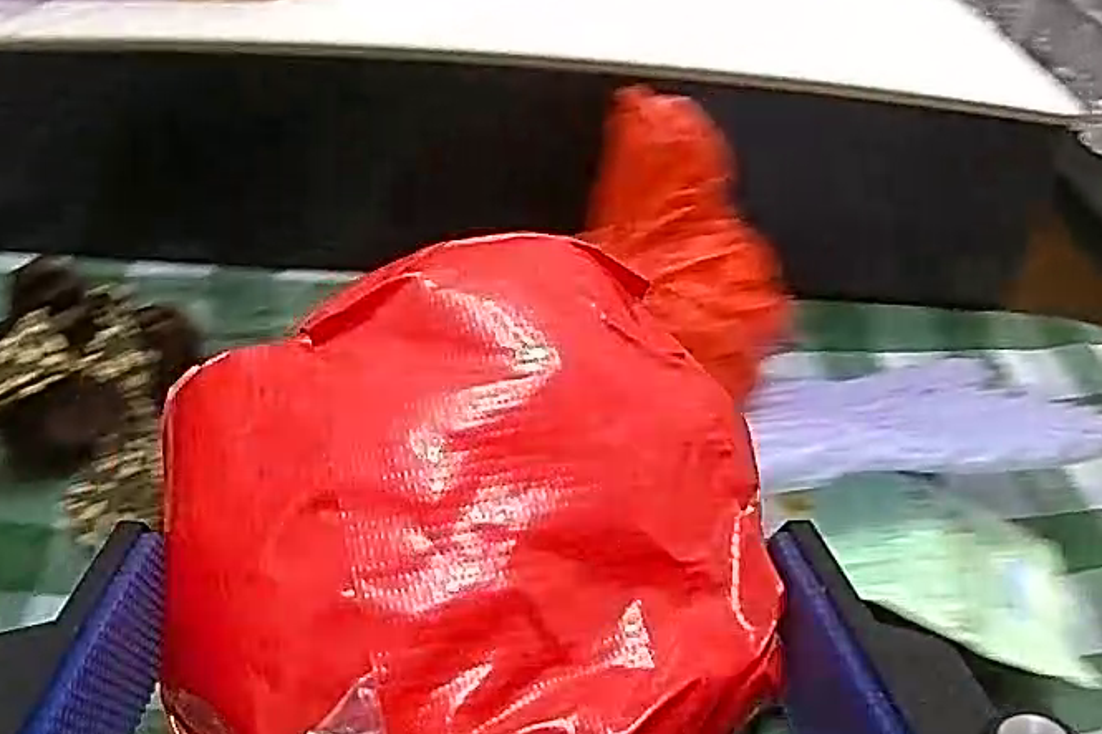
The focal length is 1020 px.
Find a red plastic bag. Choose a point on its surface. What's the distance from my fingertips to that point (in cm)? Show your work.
Where the fingertips would meet: pixel (467, 540), depth ≈ 13.1 cm
Red plastic bag: pixel (464, 527), depth ≈ 10.3 cm
Ahead = object depth - fingertip depth = 10.3 - 13.1 = -2.8 cm
Right of the fingertips ≈ 0.0 cm
Down from the fingertips ≈ -0.9 cm
Total distance = √(ahead² + right² + down²) = √((-2.8)² + 0.0² + (-0.9)²) = 2.9 cm
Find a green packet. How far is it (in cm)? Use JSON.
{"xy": [933, 557], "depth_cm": 25.2}
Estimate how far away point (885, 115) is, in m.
0.348
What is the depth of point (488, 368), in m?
0.114
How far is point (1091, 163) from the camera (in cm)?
105.2
